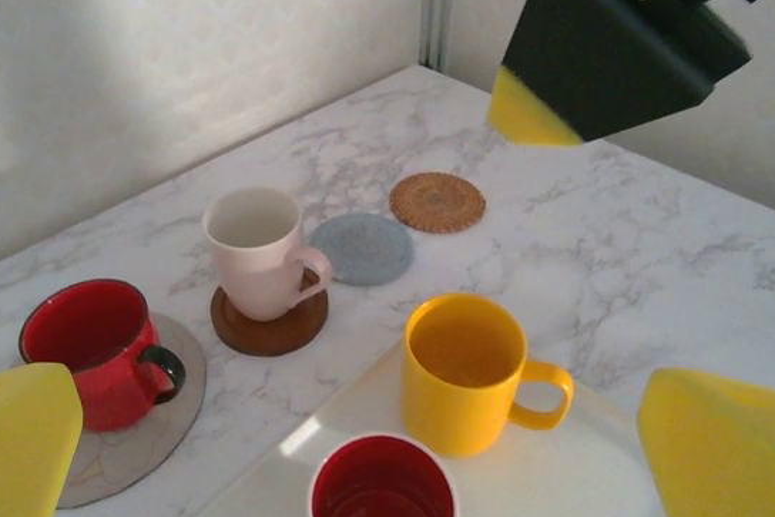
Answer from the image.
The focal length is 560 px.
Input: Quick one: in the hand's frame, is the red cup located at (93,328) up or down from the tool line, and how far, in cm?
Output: The TCP, moving up or down in gripper coordinates to center on the red cup located at (93,328), needs to go 22.6 centimeters down.
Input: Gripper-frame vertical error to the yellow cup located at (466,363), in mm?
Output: The gripper's vertical error to the yellow cup located at (466,363), expressed in its own frame, is 241 millimeters down.
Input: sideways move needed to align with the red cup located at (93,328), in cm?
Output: Close to 21.8 centimeters to the left.
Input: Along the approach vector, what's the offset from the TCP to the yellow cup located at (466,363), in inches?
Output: Approximately 10.3 inches.
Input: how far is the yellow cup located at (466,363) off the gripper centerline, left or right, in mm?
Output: For the yellow cup located at (466,363): 84 millimeters to the right.
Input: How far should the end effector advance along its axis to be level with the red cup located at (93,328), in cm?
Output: 28.0 centimeters more.
